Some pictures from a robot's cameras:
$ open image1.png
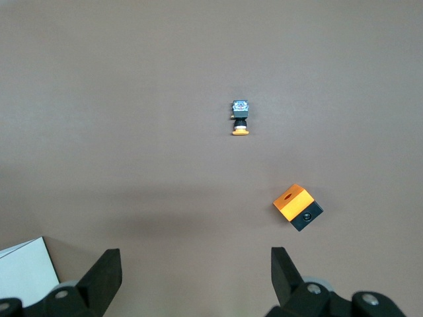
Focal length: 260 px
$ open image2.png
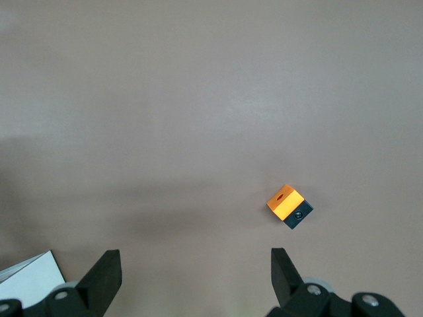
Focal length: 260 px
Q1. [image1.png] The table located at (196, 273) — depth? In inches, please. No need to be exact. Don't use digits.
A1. Twenty-five inches.

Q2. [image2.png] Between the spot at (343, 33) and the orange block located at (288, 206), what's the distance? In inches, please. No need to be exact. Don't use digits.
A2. Eighteen inches.

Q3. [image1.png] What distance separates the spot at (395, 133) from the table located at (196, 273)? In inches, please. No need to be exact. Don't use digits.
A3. Twenty-three inches.

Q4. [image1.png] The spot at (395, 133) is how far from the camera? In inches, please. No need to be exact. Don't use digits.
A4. Twenty-four inches.

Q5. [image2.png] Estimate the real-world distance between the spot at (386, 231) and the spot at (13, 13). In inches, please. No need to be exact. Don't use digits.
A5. Forty-three inches.

